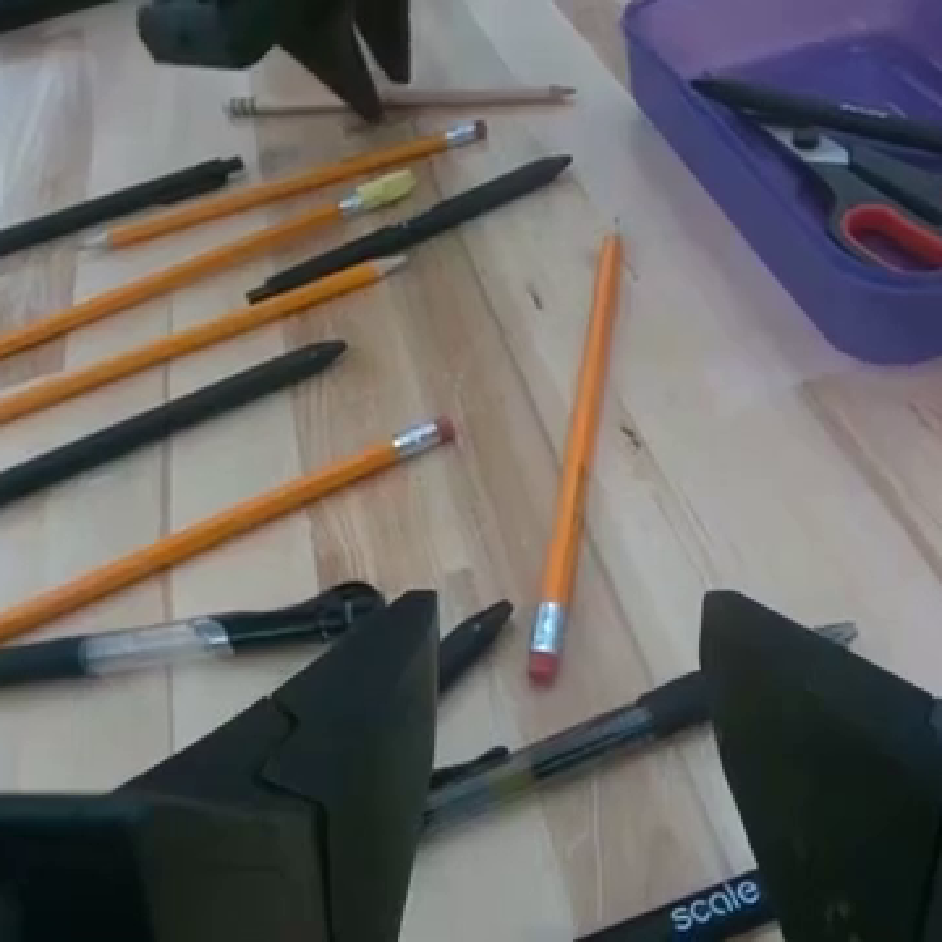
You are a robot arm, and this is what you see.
Moving sideways at a steady speed, the black grip at pixel (51, 658) would exit the picture quickest by heading which way, left or right?
Answer: left
Does moving the black grip at pixel (51, 658) a short way to the right in the image take it farther from the orange pencil at pixel (590, 378)?
Answer: no
Going from the bottom of the image toward the top, which do you get to later: the black grip at pixel (51, 658) or the orange pencil at pixel (590, 378)?
Answer: the orange pencil
